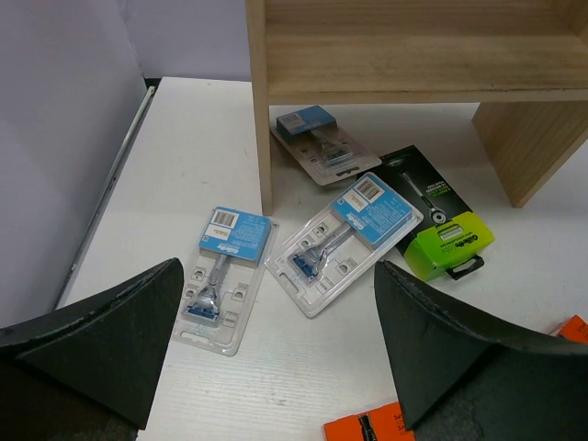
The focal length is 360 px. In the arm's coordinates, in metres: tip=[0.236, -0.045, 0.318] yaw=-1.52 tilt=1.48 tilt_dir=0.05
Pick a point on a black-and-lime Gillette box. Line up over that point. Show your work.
Black-and-lime Gillette box: pixel (446, 243)
Spot straight below the gripper: (281, 393)
Gap right in the picture ≈ 0.204 m
Gap up in the picture ≈ 0.170 m
Picture right, in the arm's axes = (cos(yaw), sin(yaw)) = (cos(-1.52), sin(-1.52)) = (0.051, -0.999)
Picture up, in the arm's axes = (-sin(yaw), cos(yaw)) = (0.999, 0.051)
Move = gap right × picture right + gap up × picture up = 0.204 × (0.051, -0.999) + 0.170 × (0.999, 0.051) = (0.180, -0.195) m
New position = tip + move = (0.236, -0.045) + (0.180, -0.195) = (0.416, -0.240) m
Distance to move = √(0.180² + (-0.195)²) = 0.265 m
Lined up before the move (within 0.02 m)? 0.265 ≥ 0.02, so no
